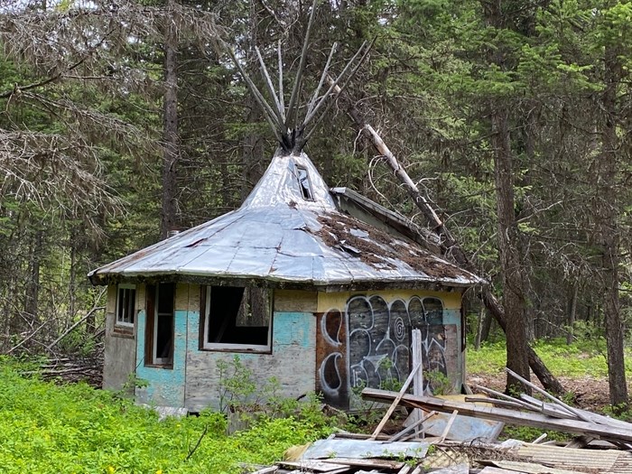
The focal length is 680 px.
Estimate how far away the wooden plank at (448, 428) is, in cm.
773.0
